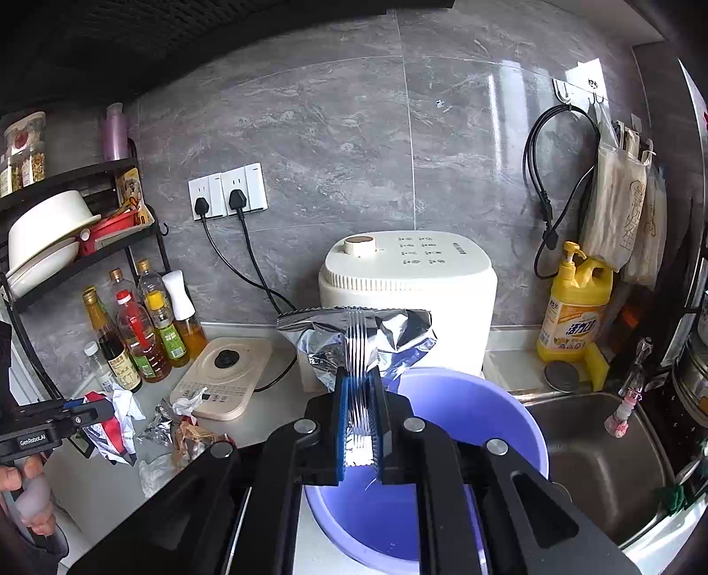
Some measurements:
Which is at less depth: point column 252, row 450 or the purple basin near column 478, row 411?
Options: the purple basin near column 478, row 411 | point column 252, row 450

point column 252, row 450

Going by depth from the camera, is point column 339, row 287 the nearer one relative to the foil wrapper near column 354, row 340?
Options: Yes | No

No

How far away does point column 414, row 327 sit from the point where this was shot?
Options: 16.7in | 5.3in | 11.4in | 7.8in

5.3in

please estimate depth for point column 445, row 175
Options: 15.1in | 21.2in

15.1in

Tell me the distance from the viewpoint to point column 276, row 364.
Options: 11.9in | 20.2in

20.2in

